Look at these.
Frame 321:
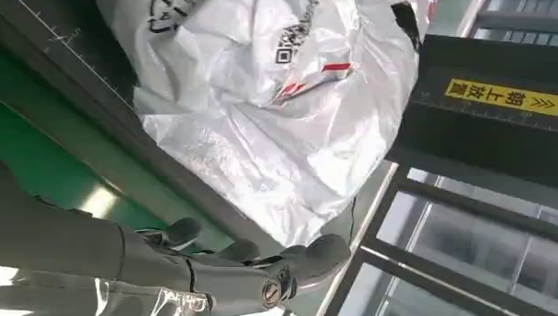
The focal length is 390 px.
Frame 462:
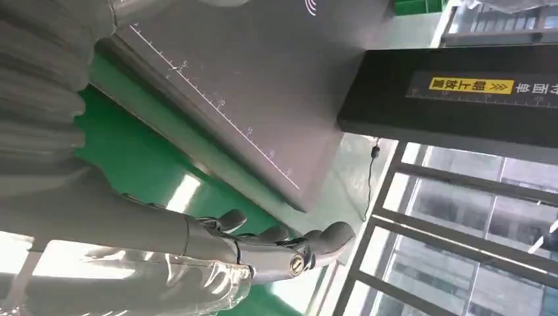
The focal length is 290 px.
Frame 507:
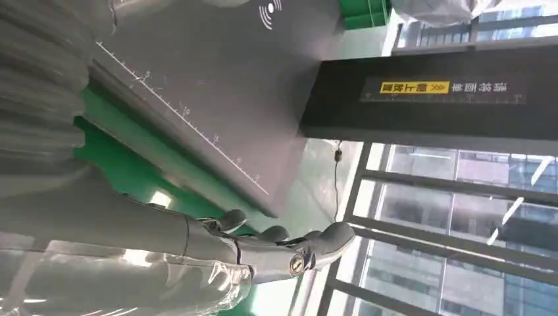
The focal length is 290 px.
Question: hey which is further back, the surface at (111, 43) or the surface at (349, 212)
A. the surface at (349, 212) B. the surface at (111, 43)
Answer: A

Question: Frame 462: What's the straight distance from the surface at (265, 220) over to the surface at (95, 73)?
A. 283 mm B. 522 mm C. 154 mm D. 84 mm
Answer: A

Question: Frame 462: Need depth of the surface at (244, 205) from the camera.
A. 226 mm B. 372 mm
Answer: B

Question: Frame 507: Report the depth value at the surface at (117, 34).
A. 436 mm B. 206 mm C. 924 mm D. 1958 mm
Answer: B

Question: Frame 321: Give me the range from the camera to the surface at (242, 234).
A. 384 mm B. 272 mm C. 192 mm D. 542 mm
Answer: A

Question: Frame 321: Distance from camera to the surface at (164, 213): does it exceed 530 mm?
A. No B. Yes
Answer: A

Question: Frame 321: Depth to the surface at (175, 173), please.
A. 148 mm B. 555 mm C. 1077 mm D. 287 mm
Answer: D

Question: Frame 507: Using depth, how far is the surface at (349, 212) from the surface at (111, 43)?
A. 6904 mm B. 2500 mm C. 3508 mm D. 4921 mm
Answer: B

